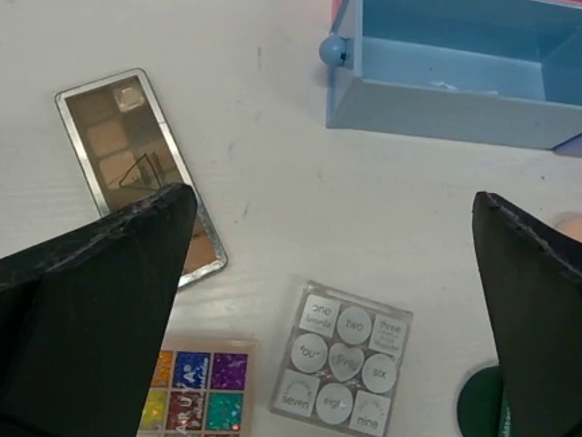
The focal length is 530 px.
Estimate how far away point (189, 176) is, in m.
0.30
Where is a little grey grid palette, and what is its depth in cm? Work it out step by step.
Location: (342, 359)
Edge pixels: (326, 426), (360, 298)
Apparent size = √((360 − 326)² + (426 − 298)²) = 132 px
Actual size ≈ 6.9 cm
Depth = focal length × actual size ÷ apparent size = 530 × 6.9 ÷ 132 = 27.7 cm
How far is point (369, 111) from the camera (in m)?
0.32
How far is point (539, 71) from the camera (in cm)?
39.5
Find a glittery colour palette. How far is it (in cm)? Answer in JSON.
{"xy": [191, 393], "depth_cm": 26.7}
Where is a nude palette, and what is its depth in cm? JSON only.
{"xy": [137, 168], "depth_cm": 29.7}
